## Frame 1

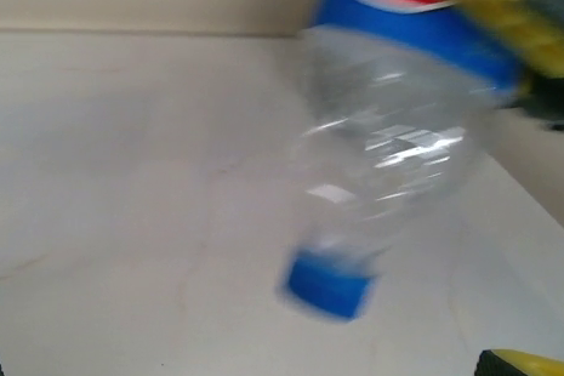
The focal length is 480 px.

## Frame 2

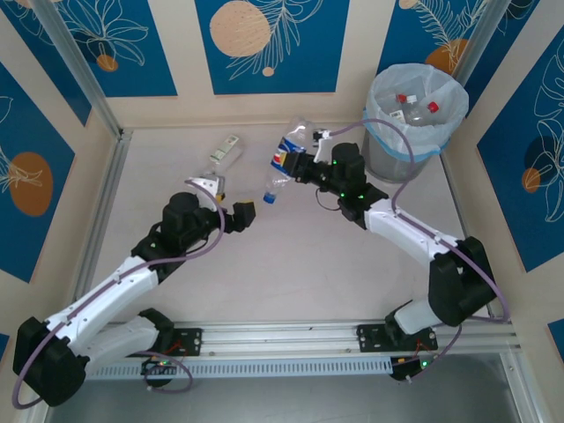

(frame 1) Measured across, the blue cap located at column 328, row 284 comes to 1.7 cm.
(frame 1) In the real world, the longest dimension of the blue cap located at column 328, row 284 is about 2.8 cm.
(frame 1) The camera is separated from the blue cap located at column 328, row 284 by 16.4 cm.
